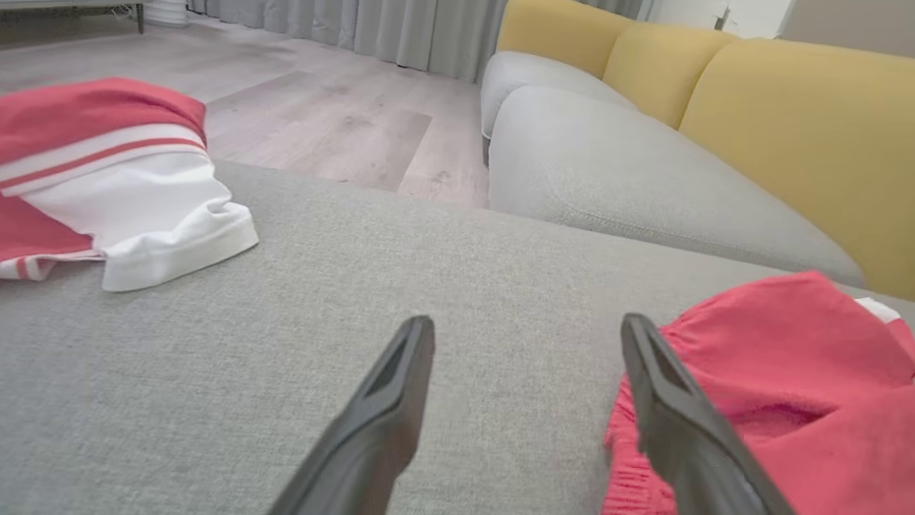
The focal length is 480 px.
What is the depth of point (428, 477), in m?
0.19
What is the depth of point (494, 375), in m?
0.24
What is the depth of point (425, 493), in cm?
18.3
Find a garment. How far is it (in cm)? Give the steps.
Position in the image: (59, 173)
Opposite edges: (63, 86), (75, 259)
Size in the image = √((75 − 63)² + (259 − 86)²) = 173 px
Physical size ≈ 9.0 cm
Distance = focal length × physical size ÷ size in the image = 480 × 9.0 ÷ 173 = 25.0 cm
